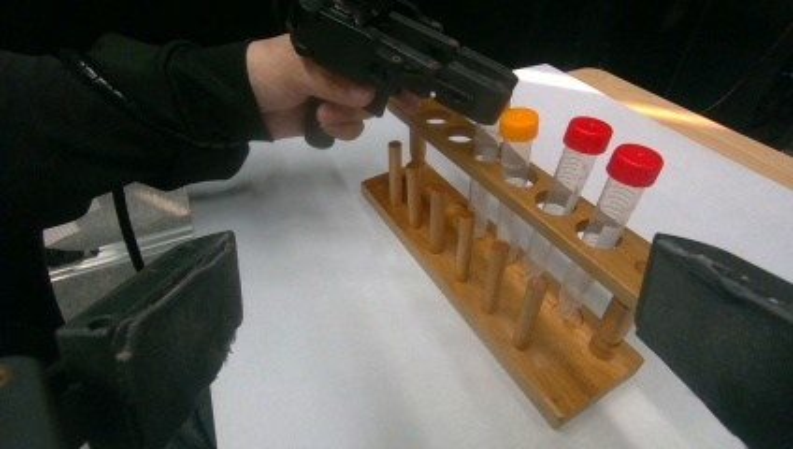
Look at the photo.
What's the actual width across the cap located at (634, 165) in cm? Roughly is fine.
2 cm.
Which of the wooden rack or the cap located at (634, 165) is the shorter distance from the camera?
The cap.
What distance separates the wooden rack located at (569, 360) from the cap located at (634, 165) in cm? Roughly is fine.
12 cm.
